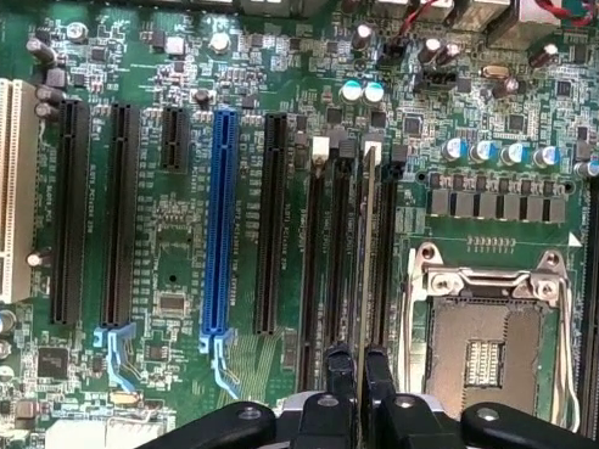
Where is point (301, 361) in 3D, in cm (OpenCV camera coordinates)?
(0.1, 5.8, 20.2)

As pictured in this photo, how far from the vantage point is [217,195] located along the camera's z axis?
192 mm

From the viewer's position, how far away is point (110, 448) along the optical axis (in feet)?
0.634

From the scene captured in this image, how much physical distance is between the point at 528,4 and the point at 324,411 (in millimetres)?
163

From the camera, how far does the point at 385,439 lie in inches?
4.13

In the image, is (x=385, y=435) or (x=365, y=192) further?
(x=365, y=192)

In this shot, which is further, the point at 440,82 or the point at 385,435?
the point at 440,82

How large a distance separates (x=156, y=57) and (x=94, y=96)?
30 millimetres

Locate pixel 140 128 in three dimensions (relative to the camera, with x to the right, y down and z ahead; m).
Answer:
(-0.066, -0.040, 0.201)

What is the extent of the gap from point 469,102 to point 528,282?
0.269ft

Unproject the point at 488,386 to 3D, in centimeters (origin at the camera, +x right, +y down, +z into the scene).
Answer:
(8.2, 7.0, 20.4)

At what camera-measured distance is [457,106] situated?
0.205 meters

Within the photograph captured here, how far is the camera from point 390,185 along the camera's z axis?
0.199m

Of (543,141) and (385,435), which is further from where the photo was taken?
(543,141)

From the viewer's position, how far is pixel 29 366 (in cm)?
20.1

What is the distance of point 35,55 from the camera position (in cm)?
19.2

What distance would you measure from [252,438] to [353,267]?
4.42 inches

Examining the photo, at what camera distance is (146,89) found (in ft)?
0.660

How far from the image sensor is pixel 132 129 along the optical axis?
0.632 feet

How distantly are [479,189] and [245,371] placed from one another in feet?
0.417

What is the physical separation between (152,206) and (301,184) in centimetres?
6.3
